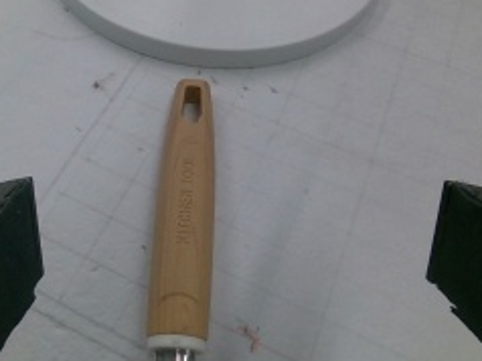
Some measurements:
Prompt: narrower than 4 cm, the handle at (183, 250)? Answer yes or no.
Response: yes

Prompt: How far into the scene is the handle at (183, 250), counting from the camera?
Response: The camera is 160 mm from the handle at (183, 250).

